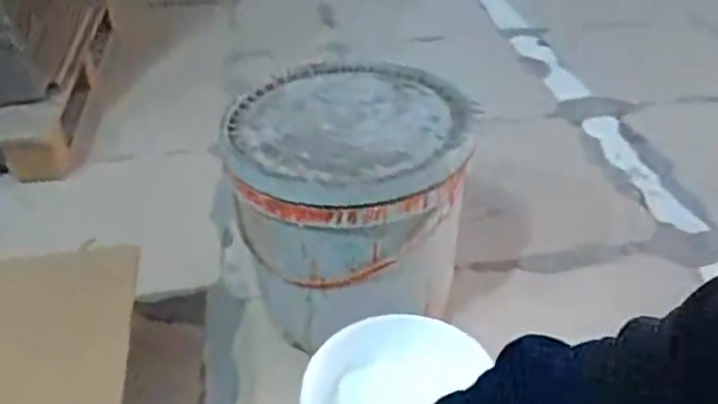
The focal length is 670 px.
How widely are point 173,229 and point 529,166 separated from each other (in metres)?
0.774

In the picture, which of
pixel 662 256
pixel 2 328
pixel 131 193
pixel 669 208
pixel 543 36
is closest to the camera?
pixel 2 328

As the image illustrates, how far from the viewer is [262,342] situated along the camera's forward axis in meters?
1.004

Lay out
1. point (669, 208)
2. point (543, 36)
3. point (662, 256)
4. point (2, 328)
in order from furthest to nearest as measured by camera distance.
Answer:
point (543, 36) > point (669, 208) > point (662, 256) > point (2, 328)

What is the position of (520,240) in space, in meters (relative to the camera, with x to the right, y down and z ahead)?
(0.273, 0.065, 1.138)

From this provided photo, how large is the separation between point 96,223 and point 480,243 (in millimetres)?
813

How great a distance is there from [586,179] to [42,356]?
3.216 ft

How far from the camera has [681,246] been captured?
1.150 meters

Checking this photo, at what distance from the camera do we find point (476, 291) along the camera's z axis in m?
1.123

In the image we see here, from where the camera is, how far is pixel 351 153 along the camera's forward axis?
2.713 feet

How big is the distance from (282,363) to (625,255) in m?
0.597

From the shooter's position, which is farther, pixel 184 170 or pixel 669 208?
pixel 184 170

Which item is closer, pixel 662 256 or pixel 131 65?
pixel 662 256

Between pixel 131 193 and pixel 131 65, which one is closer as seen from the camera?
pixel 131 193

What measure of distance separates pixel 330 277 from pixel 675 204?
0.756 metres

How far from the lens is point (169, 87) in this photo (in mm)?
1917

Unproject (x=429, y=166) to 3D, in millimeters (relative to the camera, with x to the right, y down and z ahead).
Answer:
(86, -43, 816)

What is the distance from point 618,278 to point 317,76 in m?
0.608

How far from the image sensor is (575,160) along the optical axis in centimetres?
132.0

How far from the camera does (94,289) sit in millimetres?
897

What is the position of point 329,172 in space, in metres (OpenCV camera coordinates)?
(-0.036, -0.036, 0.802)

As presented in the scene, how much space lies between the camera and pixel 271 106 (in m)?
0.931

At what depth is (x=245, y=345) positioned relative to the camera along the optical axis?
1.003m
